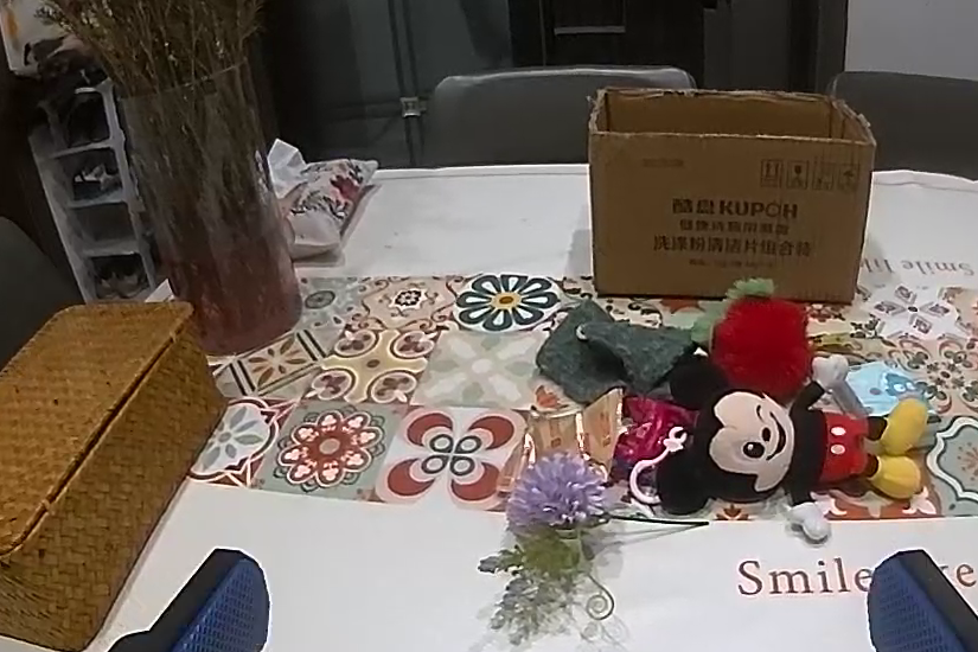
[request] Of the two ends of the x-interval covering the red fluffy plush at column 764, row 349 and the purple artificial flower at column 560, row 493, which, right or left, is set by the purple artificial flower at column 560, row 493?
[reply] left
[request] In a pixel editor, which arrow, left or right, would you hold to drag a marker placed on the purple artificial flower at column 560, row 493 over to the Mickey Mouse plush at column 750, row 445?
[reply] right
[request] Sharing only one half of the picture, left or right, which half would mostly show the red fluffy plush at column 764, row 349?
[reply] right
